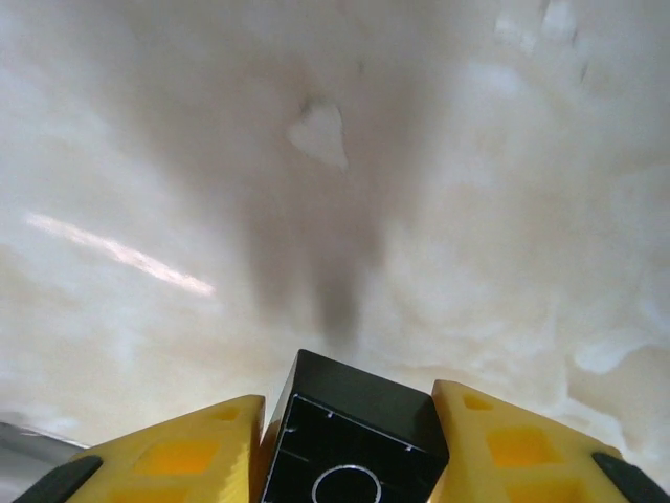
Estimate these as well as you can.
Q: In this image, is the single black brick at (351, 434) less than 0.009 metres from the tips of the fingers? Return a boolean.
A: False
